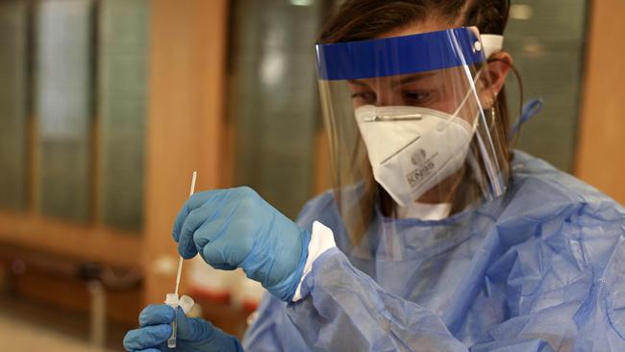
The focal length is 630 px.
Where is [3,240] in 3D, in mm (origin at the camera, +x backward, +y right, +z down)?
(-4309, -2123, 446)

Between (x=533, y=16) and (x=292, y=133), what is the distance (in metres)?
1.23

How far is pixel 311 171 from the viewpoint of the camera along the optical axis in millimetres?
2967

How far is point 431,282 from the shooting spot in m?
1.00

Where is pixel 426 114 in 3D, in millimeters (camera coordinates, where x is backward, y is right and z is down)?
(-998, 181, -97)

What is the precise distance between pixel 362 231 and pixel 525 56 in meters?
1.38

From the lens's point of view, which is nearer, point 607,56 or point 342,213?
point 342,213

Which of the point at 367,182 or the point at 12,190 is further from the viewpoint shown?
the point at 12,190

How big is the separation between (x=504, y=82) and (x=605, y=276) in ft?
1.29

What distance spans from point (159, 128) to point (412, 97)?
2.58m

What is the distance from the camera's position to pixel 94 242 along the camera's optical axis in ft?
12.9

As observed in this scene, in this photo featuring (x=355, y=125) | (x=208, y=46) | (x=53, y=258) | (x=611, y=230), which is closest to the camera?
(x=611, y=230)

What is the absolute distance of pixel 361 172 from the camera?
1102mm

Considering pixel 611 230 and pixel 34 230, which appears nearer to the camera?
pixel 611 230

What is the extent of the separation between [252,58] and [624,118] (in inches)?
67.2

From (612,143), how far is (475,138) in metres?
1.34

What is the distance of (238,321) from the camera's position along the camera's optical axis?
2.88 metres

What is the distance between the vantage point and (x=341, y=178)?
44.7 inches

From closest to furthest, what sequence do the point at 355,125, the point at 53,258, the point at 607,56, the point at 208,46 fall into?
the point at 355,125
the point at 607,56
the point at 208,46
the point at 53,258

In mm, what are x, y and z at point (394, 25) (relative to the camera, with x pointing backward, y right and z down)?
(-970, 127, -233)

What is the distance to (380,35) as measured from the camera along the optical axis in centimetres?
97

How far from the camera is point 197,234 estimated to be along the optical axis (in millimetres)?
823

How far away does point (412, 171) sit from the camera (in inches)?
40.2
